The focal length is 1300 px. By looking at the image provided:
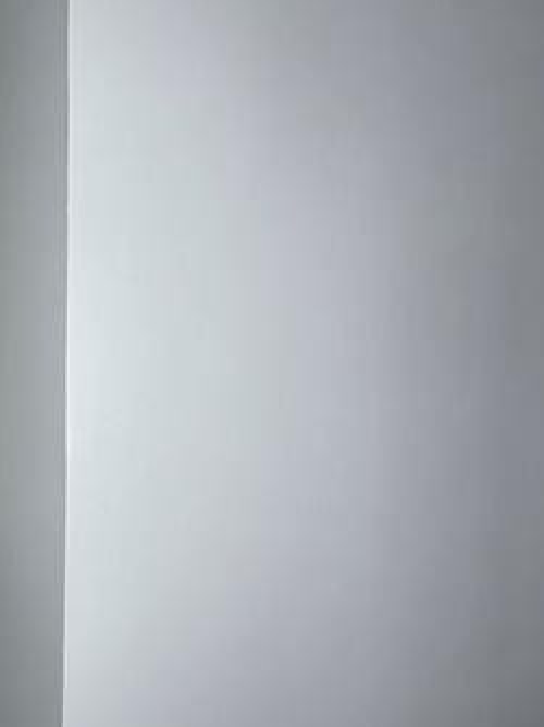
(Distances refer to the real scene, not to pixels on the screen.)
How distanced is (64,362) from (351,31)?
67 centimetres

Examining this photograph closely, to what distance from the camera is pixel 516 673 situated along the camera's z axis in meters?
2.30

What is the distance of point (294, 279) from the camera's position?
73.9 inches

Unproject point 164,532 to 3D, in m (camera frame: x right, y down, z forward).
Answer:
(-0.15, 0.23, 1.75)

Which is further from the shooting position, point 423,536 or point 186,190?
point 423,536

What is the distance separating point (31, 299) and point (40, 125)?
22 centimetres

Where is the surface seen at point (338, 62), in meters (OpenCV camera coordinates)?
(0.09, -0.43, 1.89)

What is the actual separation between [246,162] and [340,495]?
0.53m

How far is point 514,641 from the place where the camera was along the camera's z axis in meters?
2.29

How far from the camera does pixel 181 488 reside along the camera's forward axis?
1.76 metres

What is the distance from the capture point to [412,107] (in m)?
2.01

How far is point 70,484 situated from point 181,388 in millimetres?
212

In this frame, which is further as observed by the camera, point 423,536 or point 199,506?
point 423,536

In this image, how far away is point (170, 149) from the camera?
1.70m

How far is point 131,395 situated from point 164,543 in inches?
8.4

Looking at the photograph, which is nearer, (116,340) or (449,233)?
(116,340)

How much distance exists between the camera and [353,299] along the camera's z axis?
196cm

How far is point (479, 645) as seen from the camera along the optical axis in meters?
2.23

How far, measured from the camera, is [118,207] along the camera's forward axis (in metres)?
1.65

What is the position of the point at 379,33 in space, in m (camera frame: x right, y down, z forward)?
(0.16, -0.48, 1.95)

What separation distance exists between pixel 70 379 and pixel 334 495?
1.68 feet
